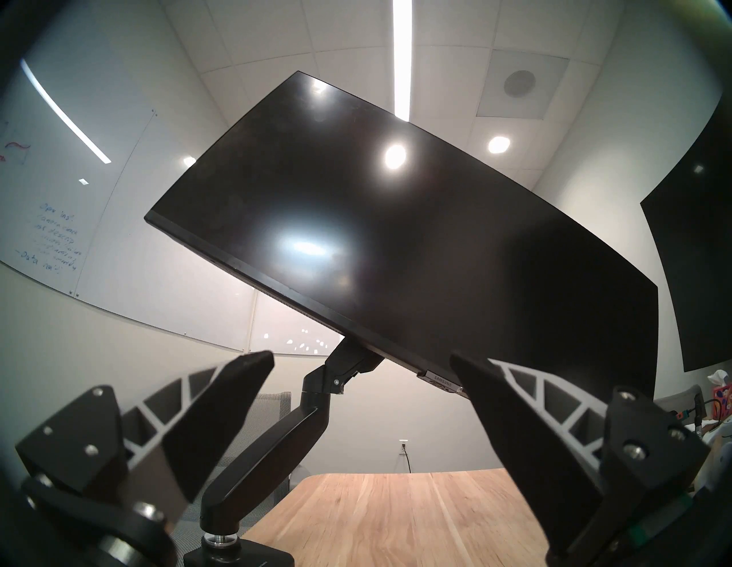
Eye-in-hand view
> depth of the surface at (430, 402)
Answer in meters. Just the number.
2.419
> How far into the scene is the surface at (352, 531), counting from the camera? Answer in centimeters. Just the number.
37.7
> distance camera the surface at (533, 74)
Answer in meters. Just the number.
1.737
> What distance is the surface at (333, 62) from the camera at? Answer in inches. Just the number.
72.3
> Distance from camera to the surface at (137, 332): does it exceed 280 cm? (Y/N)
N
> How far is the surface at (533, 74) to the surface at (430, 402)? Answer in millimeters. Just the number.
2776
